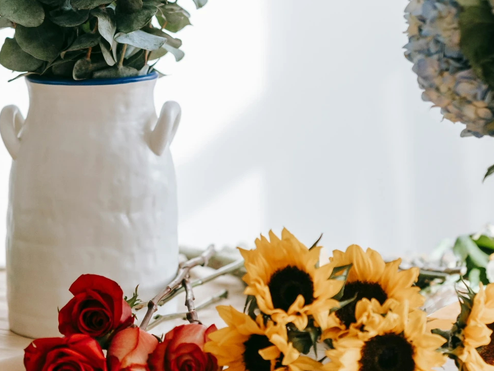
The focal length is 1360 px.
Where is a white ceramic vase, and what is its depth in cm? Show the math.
Position in the image: (88, 193)
Endpoints: (52, 335), (114, 80)
Apparent size = sqrt((114 - 52)^2 + (335 - 80)^2) = 262 px
True size: about 25.0 cm
Depth = focal length * true size / apparent size = 1360 * 25.0 / 262 = 129.8 cm
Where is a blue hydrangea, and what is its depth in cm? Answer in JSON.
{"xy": [447, 56], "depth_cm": 110.5}
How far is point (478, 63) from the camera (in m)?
1.077
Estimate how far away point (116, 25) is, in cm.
129.1
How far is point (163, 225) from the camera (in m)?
1.306
